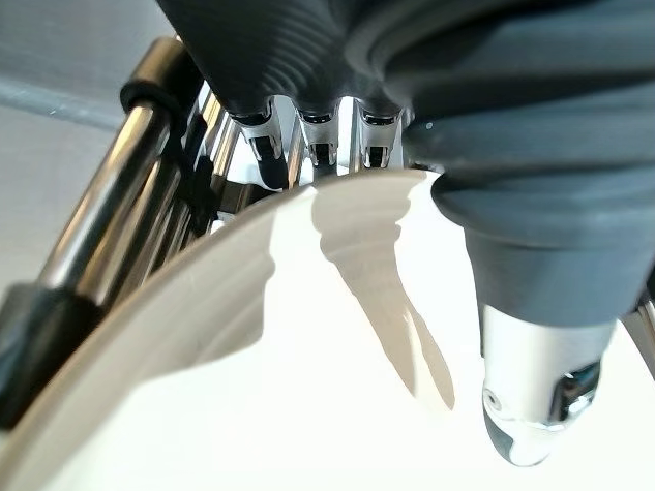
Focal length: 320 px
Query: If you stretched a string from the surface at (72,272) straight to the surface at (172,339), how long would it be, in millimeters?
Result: About 26 millimeters.
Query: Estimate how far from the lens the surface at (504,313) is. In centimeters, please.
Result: Somewhere near 6.8 centimeters.
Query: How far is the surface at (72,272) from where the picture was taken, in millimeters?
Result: Somewhere near 70 millimeters.
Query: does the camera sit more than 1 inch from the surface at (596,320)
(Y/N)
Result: Y
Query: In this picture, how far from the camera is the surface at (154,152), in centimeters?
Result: It's 9.2 centimeters away.
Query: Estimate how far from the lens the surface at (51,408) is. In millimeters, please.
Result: About 59 millimeters from the camera.
